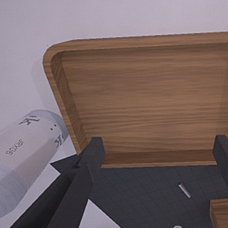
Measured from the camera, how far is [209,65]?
13.7cm

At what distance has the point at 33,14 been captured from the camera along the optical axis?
163 millimetres

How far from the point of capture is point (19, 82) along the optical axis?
21.1 cm

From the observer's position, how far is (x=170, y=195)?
0.916 feet

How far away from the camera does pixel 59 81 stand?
17.7 cm

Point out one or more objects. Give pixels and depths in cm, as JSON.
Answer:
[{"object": "cube", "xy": [226, 222], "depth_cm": 22.8}, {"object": "coin", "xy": [177, 227], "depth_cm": 33.2}, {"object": "tray", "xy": [159, 93], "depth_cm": 17.1}]

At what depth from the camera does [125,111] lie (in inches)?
7.69

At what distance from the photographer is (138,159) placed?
219 millimetres

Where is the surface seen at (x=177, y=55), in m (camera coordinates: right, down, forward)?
(0.067, -0.061, 0.141)

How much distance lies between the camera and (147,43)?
0.414 ft
